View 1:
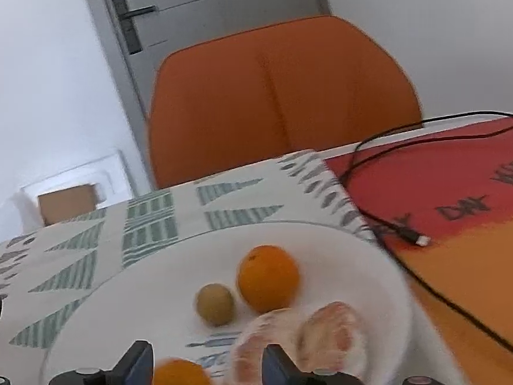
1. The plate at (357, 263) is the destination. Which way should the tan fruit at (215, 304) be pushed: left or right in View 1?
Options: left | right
right
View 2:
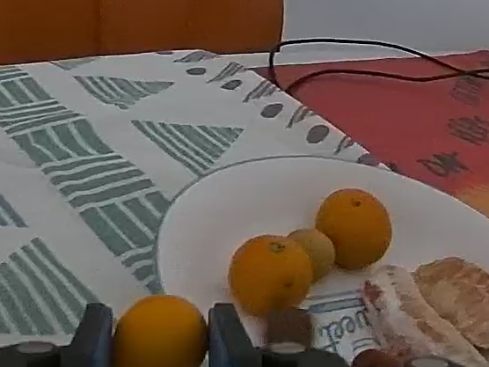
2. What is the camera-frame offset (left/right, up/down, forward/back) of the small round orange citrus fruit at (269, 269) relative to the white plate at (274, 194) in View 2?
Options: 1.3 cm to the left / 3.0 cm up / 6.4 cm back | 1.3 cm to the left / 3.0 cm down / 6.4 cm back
1.3 cm to the left / 3.0 cm down / 6.4 cm back
